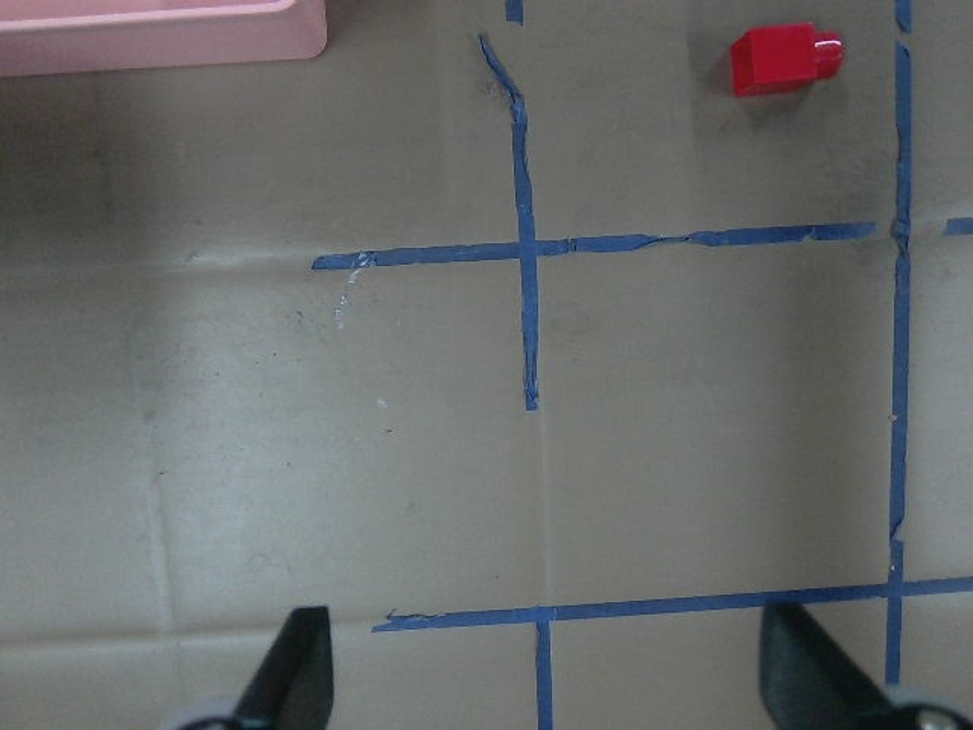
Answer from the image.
Say whether the red block is less than 80 cm from the pincer tips. Yes or no?
yes
